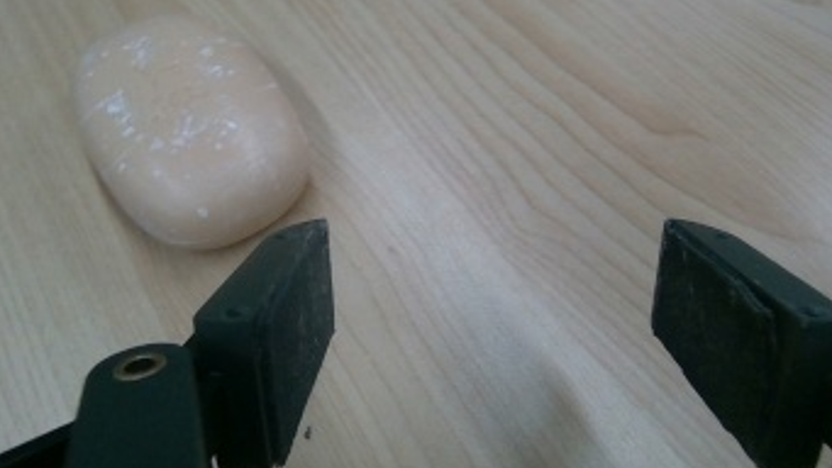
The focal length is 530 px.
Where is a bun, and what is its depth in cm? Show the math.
Location: (189, 127)
Edge pixels: (100, 181), (276, 80)
Span in pixels = sqrt((276 - 100)^2 + (181 - 80)^2) = 203 px
True span: about 5.7 cm
Depth = focal length * true span / span in pixels = 530 * 5.7 / 203 = 14.9 cm
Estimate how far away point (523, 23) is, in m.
0.206
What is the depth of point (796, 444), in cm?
7.3
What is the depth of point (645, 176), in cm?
17.2
